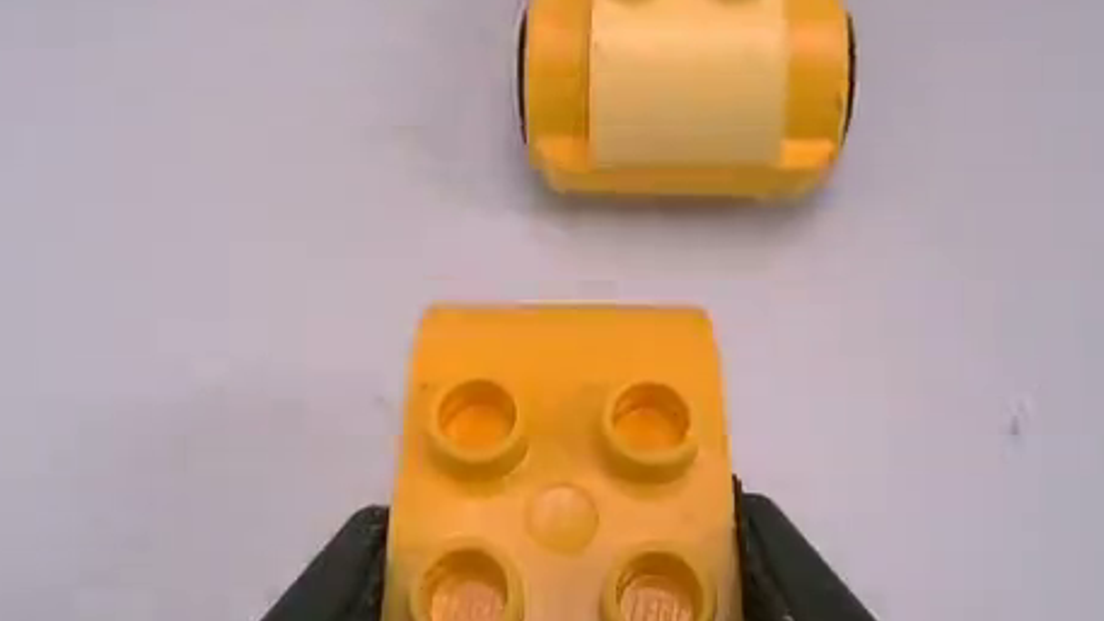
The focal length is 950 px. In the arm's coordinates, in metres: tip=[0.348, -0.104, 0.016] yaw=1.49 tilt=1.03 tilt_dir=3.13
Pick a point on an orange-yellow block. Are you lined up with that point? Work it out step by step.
Orange-yellow block: at (564, 421)
Spot straight below the gripper: (564, 554)
Offset right in the image ≈ 0.002 m
Offset up in the image ≈ 0.010 m
Image right, in the arm's axes = (cos(yaw), sin(yaw)) = (cos(1.49), sin(1.49)) = (0.081, 0.997)
Image up, in the arm's axes = (-sin(yaw), cos(yaw)) = (-0.997, 0.081)
Move = offset right × image right + offset up × image up = 0.002 × (0.081, 0.997) + 0.010 × (-0.997, 0.081) = (-0.010, 0.003) m
Goal = tip + move = (0.348, -0.104) + (-0.010, 0.003) = (0.338, -0.101) m
Length of the move = √((-0.010)² + 0.003²) = 0.010 m
Lined up (within 0.02 m)? 0.010 < 0.02, so yes
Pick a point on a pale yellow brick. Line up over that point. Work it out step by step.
Pale yellow brick: at (687, 107)
Spot straight below the gripper: (564, 554)
Offset right in the image ≈ 0.018 m
Offset up in the image ≈ 0.076 m
Image right, in the arm's axes = (cos(yaw), sin(yaw)) = (cos(1.49), sin(1.49)) = (0.081, 0.997)
Image up, in the arm's axes = (-sin(yaw), cos(yaw)) = (-0.997, 0.081)
Move = offset right × image right + offset up × image up = 0.018 × (0.081, 0.997) + 0.076 × (-0.997, 0.081) = (-0.074, 0.024) m
Goal = tip + move = (0.348, -0.104) + (-0.074, 0.024) = (0.274, -0.080) m
Length of the move = √((-0.074)² + 0.024²) = 0.078 m
Lined up to begin with (within 0.02 m)? 0.078 ≥ 0.02, so no
